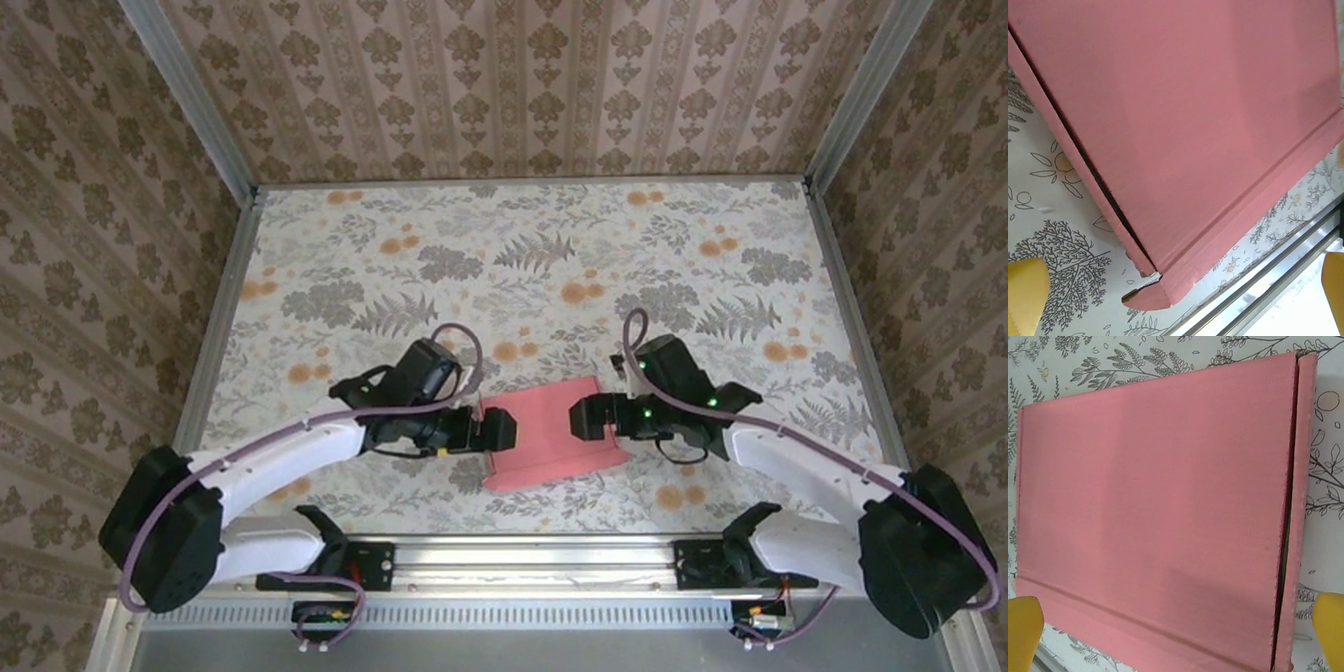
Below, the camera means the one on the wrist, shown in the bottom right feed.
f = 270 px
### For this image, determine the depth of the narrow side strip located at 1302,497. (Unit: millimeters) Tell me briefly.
The narrow side strip located at 1302,497 is at a depth of 105 mm.

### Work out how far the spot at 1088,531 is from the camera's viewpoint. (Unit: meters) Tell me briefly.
From the lens, the spot at 1088,531 is about 0.168 m away.

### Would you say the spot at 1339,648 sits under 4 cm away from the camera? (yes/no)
no

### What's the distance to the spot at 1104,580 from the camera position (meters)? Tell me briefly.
The distance from the camera to the spot at 1104,580 is 0.161 m.

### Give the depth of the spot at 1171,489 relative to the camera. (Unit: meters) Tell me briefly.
The depth of the spot at 1171,489 is 0.134 m.

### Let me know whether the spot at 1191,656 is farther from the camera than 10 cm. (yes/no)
yes

